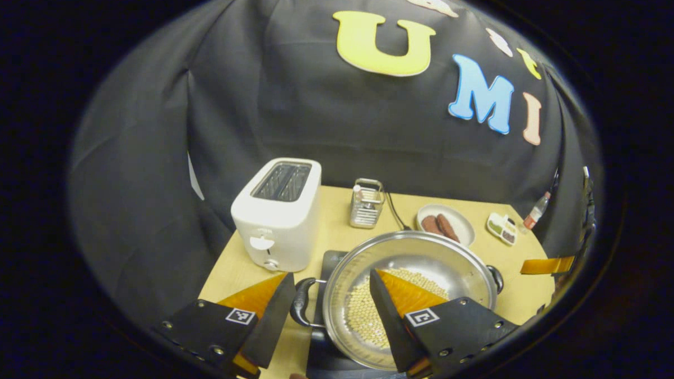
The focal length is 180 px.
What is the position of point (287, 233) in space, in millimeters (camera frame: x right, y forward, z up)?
(-72, 247, -73)

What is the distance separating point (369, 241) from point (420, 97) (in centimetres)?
52.3

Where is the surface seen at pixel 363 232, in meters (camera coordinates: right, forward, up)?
(0.070, 0.455, -0.130)

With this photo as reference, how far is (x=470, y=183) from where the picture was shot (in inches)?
25.01

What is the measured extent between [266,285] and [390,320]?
0.308ft

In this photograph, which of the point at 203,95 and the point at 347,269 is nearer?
the point at 347,269

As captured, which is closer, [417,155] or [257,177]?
[257,177]

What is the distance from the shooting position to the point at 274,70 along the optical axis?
1.363 ft

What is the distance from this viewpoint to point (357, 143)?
1.853 ft

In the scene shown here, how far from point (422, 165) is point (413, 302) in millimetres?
613

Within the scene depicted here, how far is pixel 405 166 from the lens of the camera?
60.7 cm

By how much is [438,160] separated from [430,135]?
0.113 m

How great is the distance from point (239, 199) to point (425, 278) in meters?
0.372

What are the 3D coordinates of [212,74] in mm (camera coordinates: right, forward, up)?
(-440, 385, 465)

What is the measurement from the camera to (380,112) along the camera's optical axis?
504 millimetres

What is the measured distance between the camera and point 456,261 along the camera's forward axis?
0.846ft

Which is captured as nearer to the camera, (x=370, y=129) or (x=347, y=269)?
(x=347, y=269)

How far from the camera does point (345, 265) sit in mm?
225

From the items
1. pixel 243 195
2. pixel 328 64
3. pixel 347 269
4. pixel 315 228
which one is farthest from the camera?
pixel 328 64

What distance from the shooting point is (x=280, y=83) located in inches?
17.51

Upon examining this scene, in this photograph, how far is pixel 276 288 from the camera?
109 millimetres

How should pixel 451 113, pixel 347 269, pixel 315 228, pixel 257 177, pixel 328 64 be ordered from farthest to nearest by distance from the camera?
pixel 451 113, pixel 328 64, pixel 315 228, pixel 257 177, pixel 347 269

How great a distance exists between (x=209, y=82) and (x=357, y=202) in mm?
695
